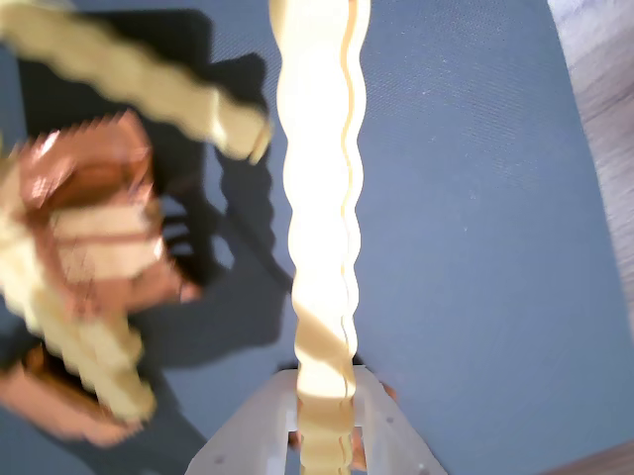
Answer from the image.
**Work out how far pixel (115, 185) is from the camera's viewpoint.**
95 mm

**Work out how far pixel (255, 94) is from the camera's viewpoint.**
101 mm

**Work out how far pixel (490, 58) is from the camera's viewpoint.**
98 mm

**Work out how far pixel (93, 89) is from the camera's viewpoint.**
100 mm

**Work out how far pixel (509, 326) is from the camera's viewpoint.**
137 mm

